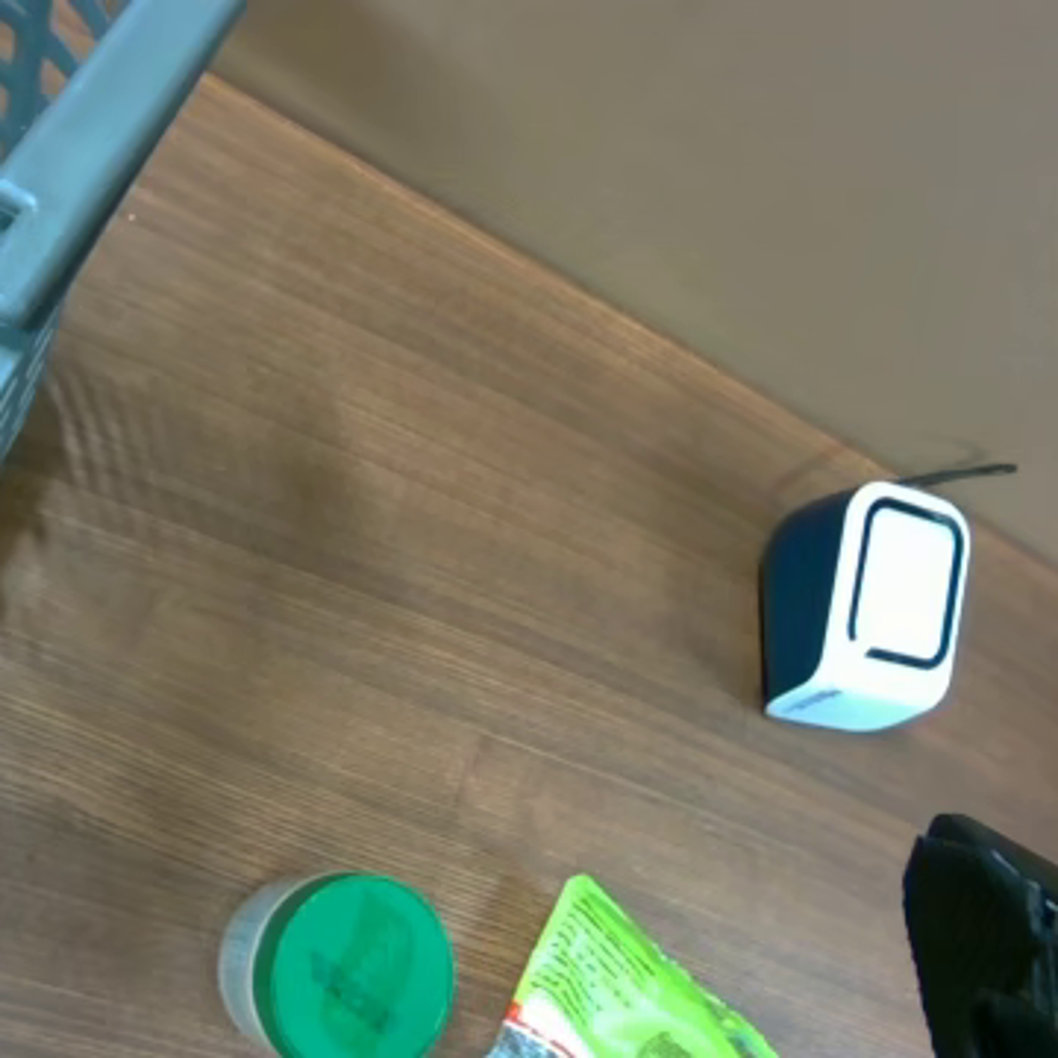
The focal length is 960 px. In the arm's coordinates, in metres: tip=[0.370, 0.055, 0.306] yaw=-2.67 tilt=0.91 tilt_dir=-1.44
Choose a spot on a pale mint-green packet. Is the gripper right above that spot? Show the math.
Pale mint-green packet: at (606, 1000)
Where the gripper would land: (109, 899)
Offset right in the image ≈ 0.211 m
Offset up in the image ≈ -0.039 m
Image right, in the arm's axes = (cos(yaw), sin(yaw)) = (cos(-2.67), sin(-2.67)) = (-0.891, -0.454)
Image up, in the arm's axes = (-sin(yaw), cos(yaw)) = (0.454, -0.891)
Move = offset right · image right + offset up · image up = 0.211 · (-0.891, -0.454) + (-0.039) · (0.454, -0.891) = (-0.206, -0.061) m
New position = tip + move = (0.370, 0.055) + (-0.206, -0.061) = (0.164, -0.006) m
Distance to move = √((-0.206)² + (-0.061)²) = 0.215 m
Lined up (within 0.02 m)? 0.215 ≥ 0.02, so no
